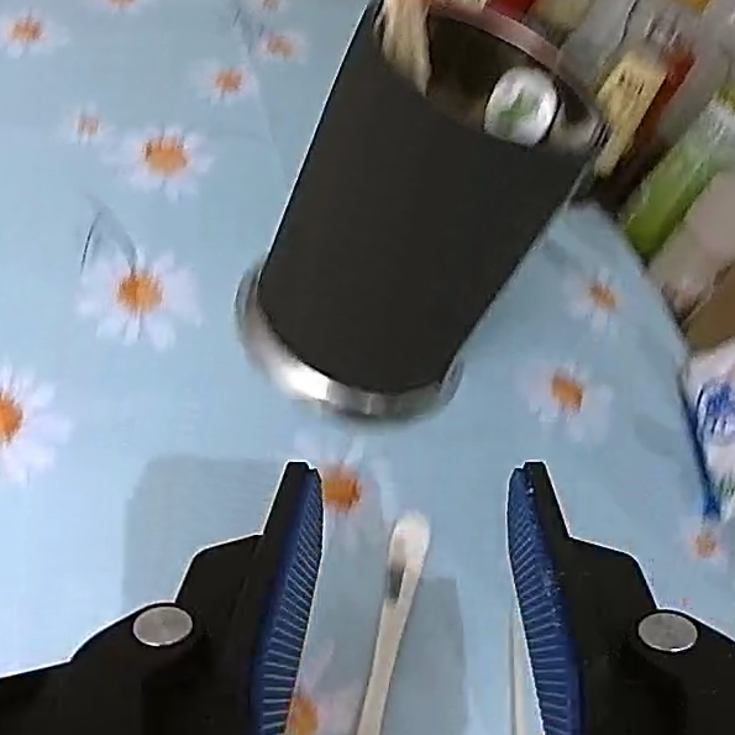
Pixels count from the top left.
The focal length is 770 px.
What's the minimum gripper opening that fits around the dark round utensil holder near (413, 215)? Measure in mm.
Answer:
94
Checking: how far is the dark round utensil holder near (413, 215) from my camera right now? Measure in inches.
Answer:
10.8
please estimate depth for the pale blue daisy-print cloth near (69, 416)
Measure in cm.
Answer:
28.9
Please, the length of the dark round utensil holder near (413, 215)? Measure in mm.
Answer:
191
